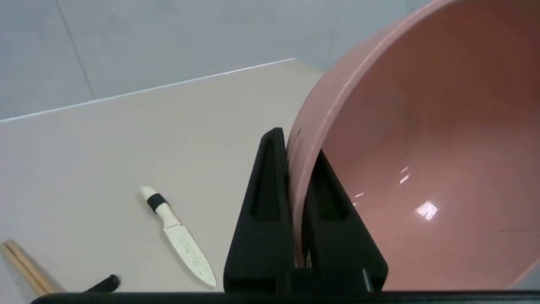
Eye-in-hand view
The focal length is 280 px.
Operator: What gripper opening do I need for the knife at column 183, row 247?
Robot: 0.027 meters.
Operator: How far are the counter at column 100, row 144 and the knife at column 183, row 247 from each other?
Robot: 0.349 meters.
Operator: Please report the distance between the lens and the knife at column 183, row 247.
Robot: 0.375 meters.
